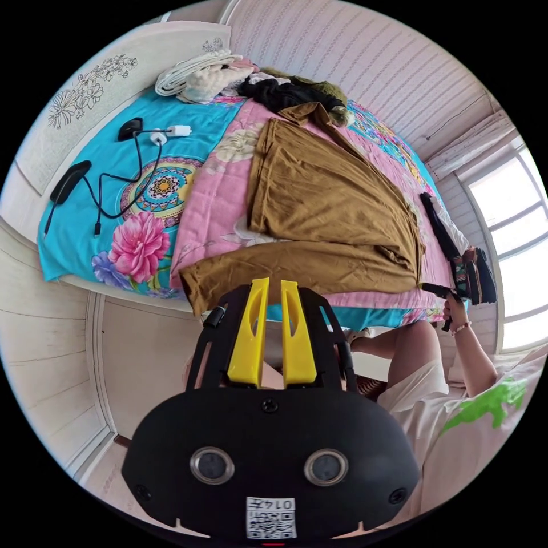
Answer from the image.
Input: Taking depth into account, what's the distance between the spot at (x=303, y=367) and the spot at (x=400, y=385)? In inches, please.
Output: 19.3 inches.
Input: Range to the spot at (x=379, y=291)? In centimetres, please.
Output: 32.4 centimetres.
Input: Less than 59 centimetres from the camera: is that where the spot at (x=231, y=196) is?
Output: Yes.
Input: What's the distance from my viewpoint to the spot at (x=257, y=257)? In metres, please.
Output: 0.241 metres.
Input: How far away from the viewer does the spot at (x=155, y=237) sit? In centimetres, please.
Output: 20.4 centimetres.
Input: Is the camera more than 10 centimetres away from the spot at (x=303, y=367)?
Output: No.
